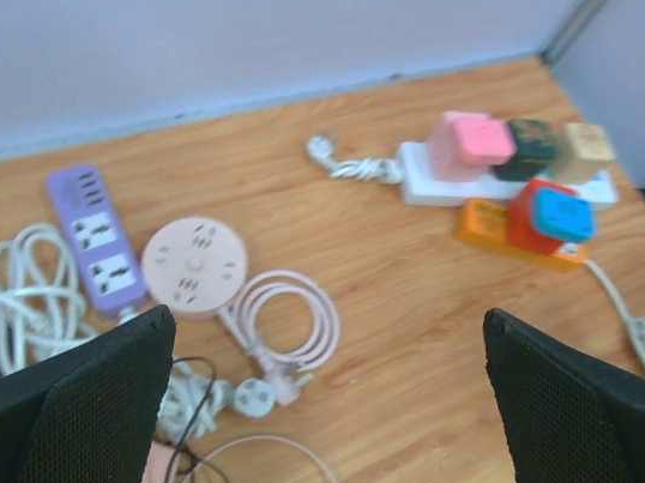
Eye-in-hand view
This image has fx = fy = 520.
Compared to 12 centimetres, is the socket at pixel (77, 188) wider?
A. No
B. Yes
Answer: A
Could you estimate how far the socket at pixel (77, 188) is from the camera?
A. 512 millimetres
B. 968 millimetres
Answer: A
